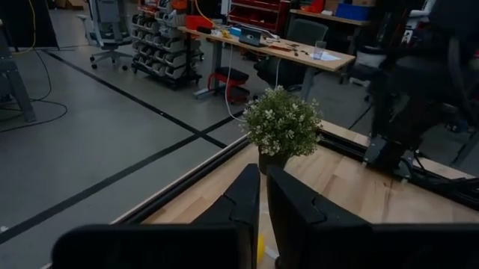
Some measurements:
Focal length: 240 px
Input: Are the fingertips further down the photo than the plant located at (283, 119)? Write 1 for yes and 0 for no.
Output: 1
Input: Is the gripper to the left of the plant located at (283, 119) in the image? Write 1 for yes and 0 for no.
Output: 1
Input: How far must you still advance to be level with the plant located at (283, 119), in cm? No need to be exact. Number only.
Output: 40
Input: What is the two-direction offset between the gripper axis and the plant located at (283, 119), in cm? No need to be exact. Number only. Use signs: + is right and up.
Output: [8, -9]
